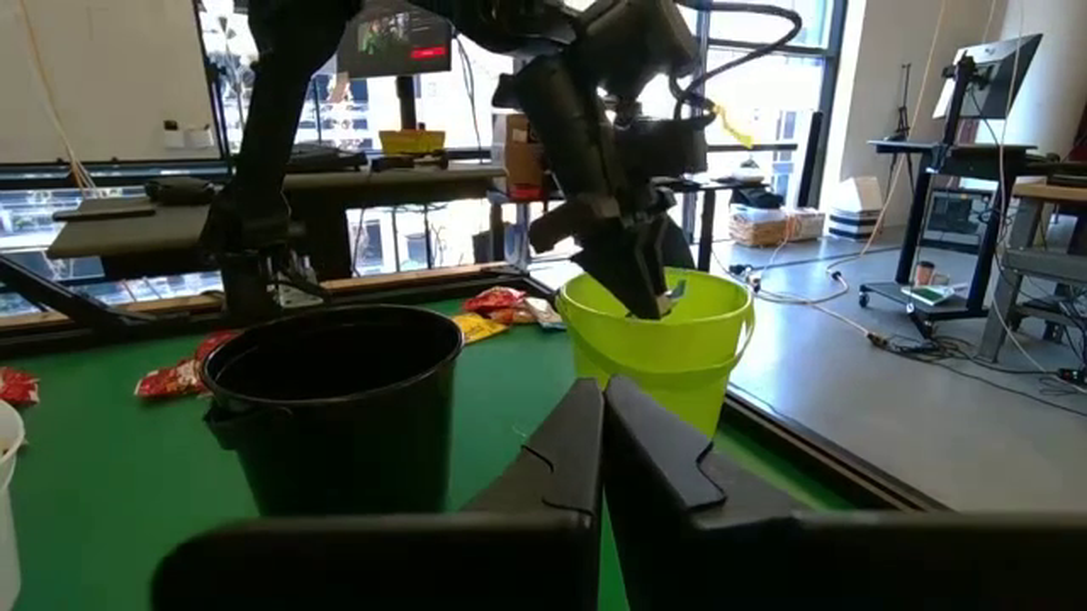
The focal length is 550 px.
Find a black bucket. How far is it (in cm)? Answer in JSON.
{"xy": [330, 382], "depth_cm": 39.8}
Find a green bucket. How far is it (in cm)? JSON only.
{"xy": [673, 353], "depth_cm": 36.6}
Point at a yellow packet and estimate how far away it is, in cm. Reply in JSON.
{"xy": [481, 328], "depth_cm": 65.6}
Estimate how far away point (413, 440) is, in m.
0.31
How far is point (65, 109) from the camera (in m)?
2.41
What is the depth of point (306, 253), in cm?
102.0
